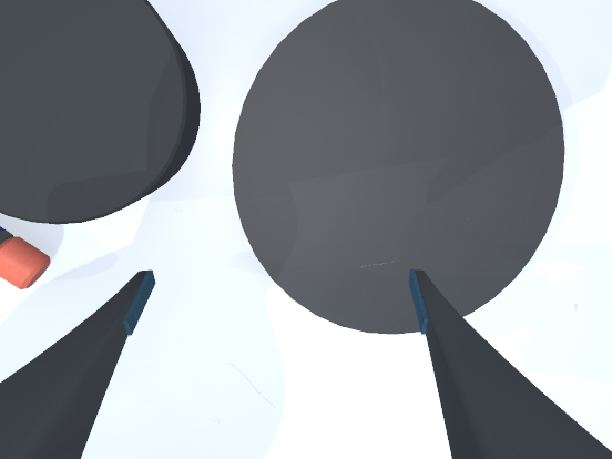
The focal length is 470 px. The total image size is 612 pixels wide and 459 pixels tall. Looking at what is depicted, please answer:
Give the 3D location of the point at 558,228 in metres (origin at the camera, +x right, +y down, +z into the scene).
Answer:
(0.080, 0.000, 0.146)

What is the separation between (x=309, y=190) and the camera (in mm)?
130

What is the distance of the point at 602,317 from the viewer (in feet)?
0.507

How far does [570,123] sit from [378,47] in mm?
65

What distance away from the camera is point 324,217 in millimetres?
132

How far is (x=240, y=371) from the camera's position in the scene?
0.142 metres

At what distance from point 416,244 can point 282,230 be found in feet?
0.130

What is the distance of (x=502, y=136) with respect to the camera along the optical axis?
13.4 centimetres

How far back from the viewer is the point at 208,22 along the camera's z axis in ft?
0.405

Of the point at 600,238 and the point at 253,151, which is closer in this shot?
the point at 253,151

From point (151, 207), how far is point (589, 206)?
133mm

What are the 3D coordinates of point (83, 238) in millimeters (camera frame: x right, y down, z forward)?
(-60, 3, 130)

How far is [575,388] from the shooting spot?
158 millimetres

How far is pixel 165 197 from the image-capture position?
130mm

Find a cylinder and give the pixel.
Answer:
(73, 97)

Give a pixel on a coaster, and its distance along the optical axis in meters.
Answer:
(397, 156), 0.132 meters

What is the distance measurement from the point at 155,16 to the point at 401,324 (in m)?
0.103
